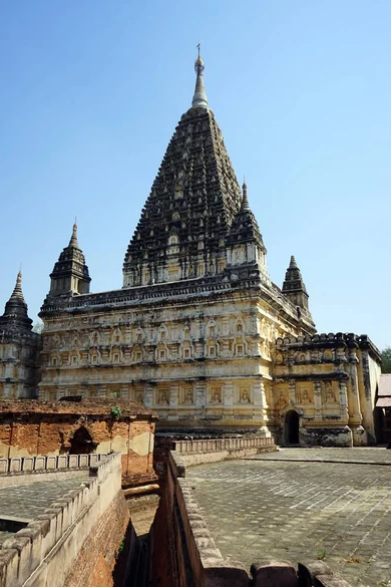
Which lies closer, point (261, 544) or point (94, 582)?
point (261, 544)

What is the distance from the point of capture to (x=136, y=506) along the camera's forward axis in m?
20.8

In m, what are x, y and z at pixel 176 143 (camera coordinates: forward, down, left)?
(46.45, -14.41, 1.79)

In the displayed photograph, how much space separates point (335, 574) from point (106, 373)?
1350 inches

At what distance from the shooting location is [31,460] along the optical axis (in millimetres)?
13615

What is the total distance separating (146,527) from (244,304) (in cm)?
1659

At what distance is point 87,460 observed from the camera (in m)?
15.6

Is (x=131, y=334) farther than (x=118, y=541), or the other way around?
(x=131, y=334)

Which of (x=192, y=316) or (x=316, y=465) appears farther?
(x=192, y=316)

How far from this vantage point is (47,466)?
14.0m

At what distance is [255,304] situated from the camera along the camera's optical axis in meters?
33.2

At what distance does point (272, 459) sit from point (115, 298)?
21.9 m

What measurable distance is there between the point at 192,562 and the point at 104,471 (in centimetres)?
743

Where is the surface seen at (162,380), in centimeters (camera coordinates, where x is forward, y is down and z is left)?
(3501, 633, 237)

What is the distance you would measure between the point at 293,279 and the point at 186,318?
16.4 m

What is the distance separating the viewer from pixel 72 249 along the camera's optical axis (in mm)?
43808

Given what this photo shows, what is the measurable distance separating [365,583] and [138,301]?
1295 inches

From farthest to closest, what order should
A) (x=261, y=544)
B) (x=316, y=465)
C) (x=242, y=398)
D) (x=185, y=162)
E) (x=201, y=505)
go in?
(x=185, y=162), (x=242, y=398), (x=316, y=465), (x=201, y=505), (x=261, y=544)

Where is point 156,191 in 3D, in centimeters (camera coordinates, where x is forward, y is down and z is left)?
(4518, -959, 362)

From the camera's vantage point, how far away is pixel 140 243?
42.9 m

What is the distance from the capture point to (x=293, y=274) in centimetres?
4803

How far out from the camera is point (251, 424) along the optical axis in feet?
103

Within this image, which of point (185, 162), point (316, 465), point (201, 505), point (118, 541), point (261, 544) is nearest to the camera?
point (261, 544)
